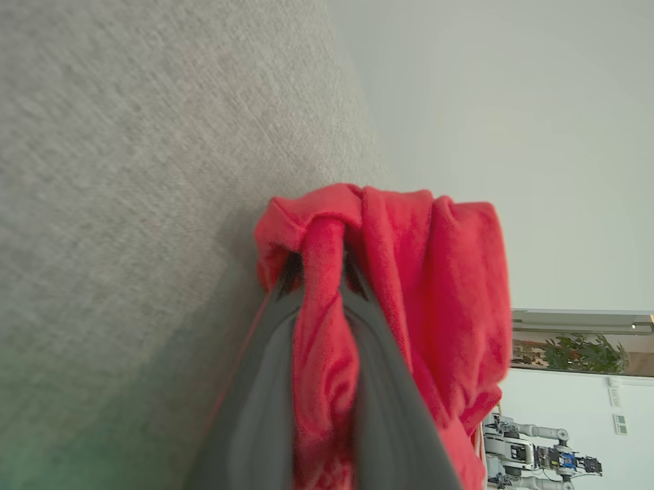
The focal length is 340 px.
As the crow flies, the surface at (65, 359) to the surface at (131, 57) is 7.2 cm.
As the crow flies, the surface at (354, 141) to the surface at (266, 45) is 8.2 cm.
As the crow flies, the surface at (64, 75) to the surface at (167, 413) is 8.4 cm.
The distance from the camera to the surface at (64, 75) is 6.6 cm.
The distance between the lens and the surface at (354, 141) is 19.2 cm.
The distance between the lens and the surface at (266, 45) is 12.3 cm.
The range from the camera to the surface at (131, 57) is 7.8 cm.
